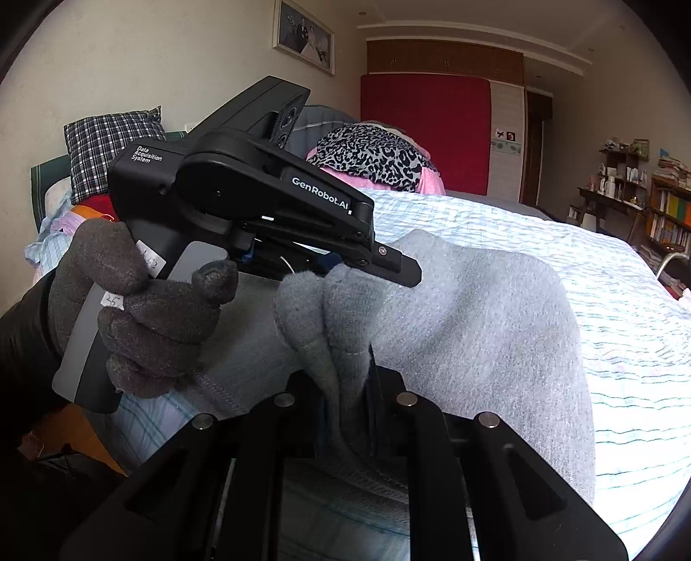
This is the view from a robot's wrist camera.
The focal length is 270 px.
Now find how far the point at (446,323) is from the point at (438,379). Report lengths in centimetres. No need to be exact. 4 cm
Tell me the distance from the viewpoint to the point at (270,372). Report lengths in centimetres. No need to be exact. 16 cm
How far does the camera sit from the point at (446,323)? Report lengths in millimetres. 157 mm
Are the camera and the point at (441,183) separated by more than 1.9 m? no
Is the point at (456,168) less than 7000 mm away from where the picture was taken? yes
